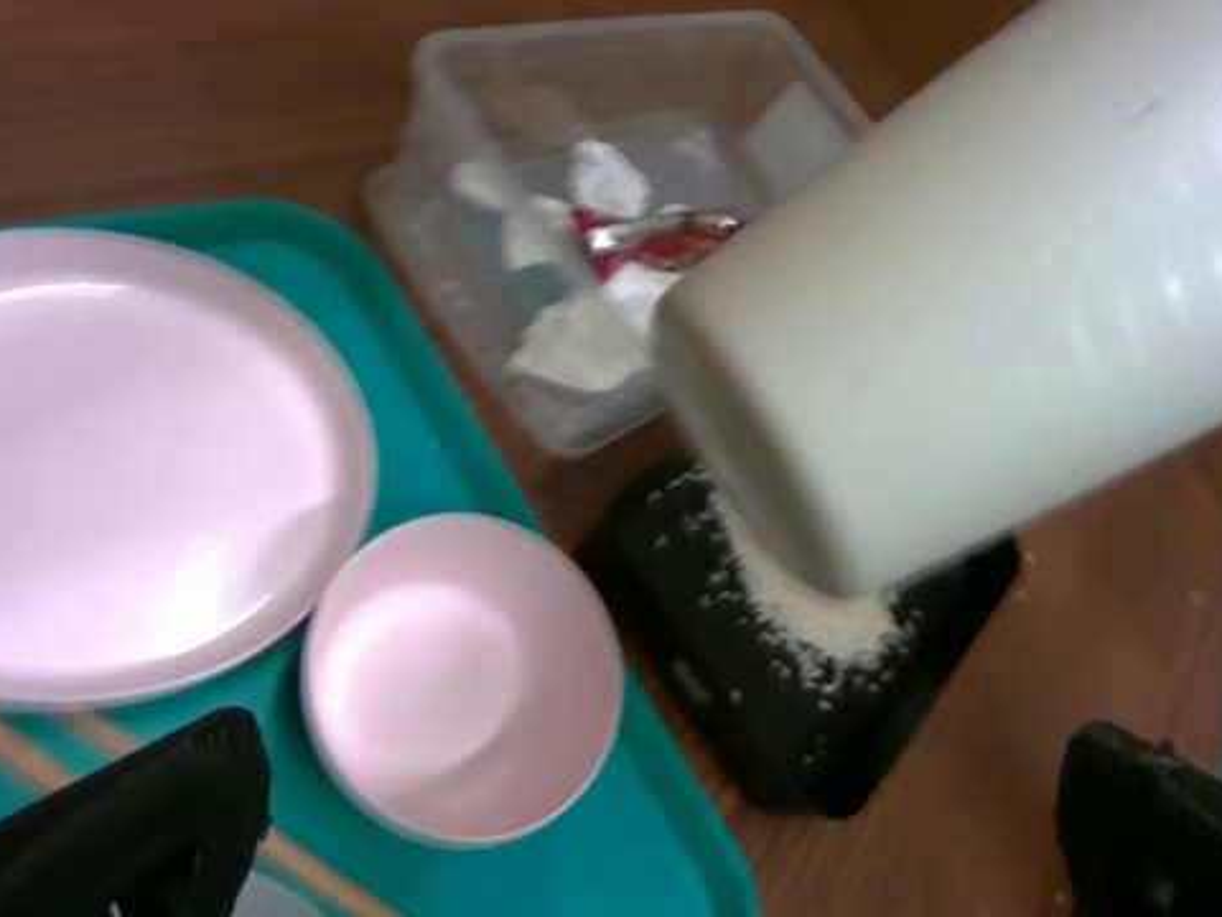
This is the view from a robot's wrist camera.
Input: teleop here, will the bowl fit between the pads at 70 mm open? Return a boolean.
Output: false
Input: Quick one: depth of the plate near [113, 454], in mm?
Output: 311 mm
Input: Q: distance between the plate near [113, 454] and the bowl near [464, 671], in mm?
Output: 156 mm
